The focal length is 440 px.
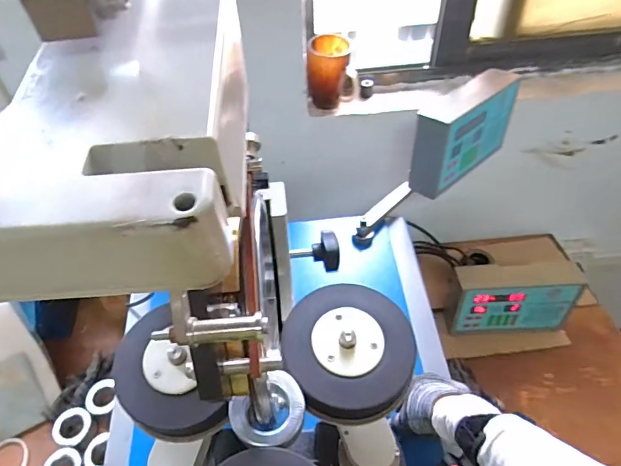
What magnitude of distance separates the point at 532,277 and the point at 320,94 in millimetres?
522

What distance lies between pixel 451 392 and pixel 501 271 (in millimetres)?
390

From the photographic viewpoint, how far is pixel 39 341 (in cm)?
81.7

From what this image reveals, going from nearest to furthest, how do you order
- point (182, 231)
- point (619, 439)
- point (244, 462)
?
point (182, 231)
point (244, 462)
point (619, 439)

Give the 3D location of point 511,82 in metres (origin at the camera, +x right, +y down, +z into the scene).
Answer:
(0.347, -0.261, 0.790)

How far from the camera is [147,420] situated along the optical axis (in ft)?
1.34

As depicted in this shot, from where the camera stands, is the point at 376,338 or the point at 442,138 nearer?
the point at 376,338

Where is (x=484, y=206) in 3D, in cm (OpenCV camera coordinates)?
(55.8, -8.4, 145.8)

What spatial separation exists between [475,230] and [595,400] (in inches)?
28.74

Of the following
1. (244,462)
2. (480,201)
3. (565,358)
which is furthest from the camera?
(480,201)

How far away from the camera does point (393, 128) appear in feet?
2.91

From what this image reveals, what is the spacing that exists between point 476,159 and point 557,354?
0.42m

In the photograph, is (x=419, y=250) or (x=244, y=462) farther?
(x=419, y=250)

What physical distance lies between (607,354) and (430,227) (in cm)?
70.0

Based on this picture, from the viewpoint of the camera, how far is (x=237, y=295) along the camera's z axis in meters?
0.38

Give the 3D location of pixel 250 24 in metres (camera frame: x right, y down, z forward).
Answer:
(-0.092, -0.318, 0.667)

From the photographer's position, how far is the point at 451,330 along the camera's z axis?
0.93m

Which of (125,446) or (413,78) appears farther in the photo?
(413,78)

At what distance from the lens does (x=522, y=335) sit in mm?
958

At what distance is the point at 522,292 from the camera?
2.805ft

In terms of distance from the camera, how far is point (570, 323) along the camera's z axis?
0.95m

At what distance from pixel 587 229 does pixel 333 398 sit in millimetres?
1585

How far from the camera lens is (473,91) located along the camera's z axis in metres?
0.79
